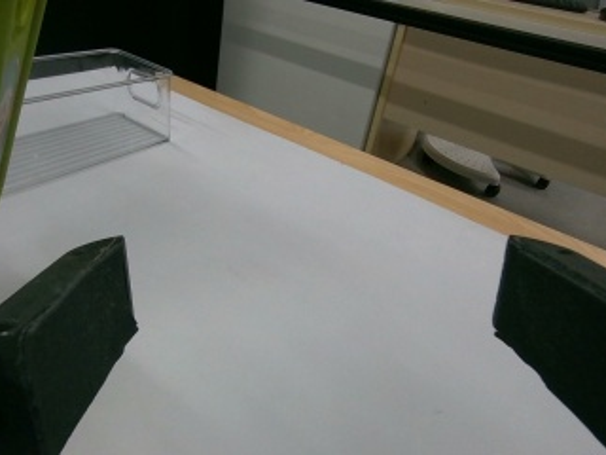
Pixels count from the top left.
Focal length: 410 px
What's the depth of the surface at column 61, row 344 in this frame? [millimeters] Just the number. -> 65
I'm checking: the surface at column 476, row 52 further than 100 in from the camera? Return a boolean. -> False
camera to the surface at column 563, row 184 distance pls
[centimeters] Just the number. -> 209.2
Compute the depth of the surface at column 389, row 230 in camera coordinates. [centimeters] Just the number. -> 36.8
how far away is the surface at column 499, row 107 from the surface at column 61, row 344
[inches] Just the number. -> 58.3
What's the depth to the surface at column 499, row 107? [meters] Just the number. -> 1.332
